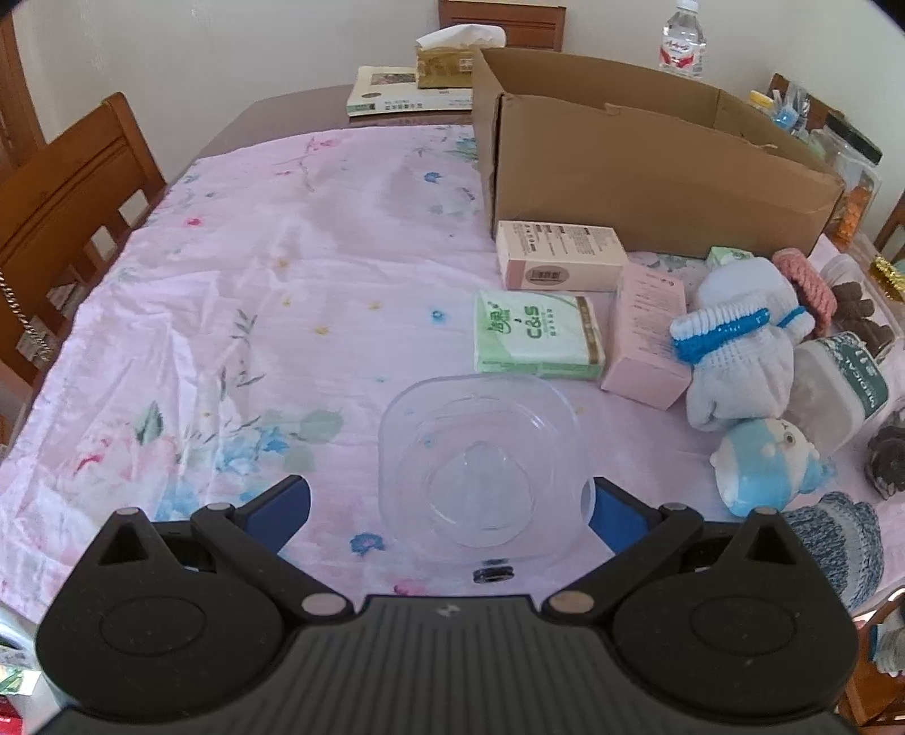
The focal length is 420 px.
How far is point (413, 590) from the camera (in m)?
0.149
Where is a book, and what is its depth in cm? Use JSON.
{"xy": [382, 90], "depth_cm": 47.2}
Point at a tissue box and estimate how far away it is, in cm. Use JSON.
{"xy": [645, 371], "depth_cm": 18.3}
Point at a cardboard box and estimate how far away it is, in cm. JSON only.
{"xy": [655, 156], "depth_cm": 20.7}
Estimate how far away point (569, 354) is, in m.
0.194
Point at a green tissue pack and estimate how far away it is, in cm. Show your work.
Position in the image: (544, 335)
Edge pixels: (475, 331), (600, 338)
Apparent size = sqrt((600 - 475)**2 + (338 - 331)**2) = 125 px
Real size ~ 6.2 cm
Depth = focal length * real size / apparent size = 420 * 6.2 / 125 = 20.8 cm
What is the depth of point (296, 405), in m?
0.197
